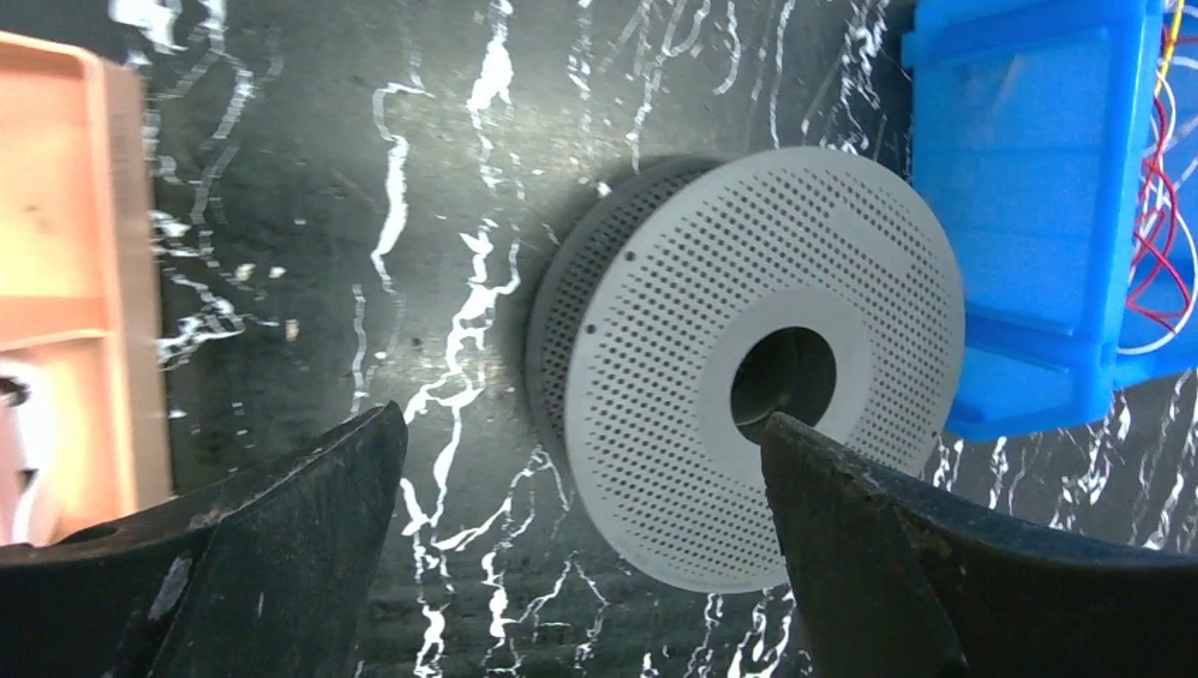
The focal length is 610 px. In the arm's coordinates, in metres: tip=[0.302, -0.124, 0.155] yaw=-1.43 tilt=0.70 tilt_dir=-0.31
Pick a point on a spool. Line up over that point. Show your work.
Spool: at (763, 367)
Where the gripper would land: (476, 310)
Gap right in the picture ~ 0.146 m
Gap up in the picture ~ -0.038 m
Picture right, in the arm's axes = (cos(yaw), sin(yaw)) = (cos(-1.43), sin(-1.43)) = (0.140, -0.990)
Picture up, in the arm's axes = (-sin(yaw), cos(yaw)) = (0.990, 0.140)
Move = gap right * picture right + gap up * picture up = 0.146 * (0.140, -0.990) + (-0.038) * (0.990, 0.140) = (-0.017, -0.150) m
Goal = tip + move = (0.302, -0.124) + (-0.017, -0.150) = (0.285, -0.274) m
Distance to move = sqrt((-0.017)**2 + (-0.150)**2) = 0.151 m
Lined up already (within 0.02 m)? 0.151 >= 0.02, so no
